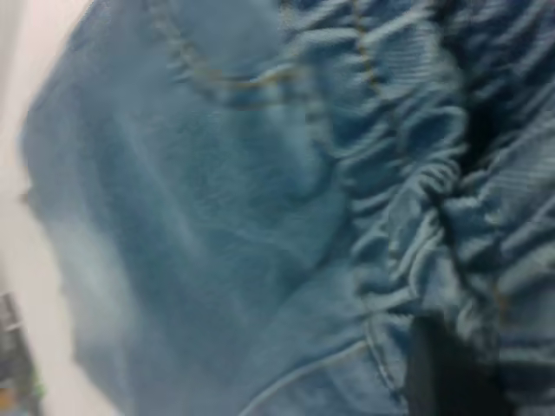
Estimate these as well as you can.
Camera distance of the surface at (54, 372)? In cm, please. 60.8 centimetres
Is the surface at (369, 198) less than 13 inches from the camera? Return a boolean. true
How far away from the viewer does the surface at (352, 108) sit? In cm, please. 14.9 centimetres
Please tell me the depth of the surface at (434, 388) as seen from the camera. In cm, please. 9.2 centimetres
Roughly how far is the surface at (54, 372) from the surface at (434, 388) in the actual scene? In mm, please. 605 millimetres
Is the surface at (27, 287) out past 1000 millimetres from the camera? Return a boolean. false
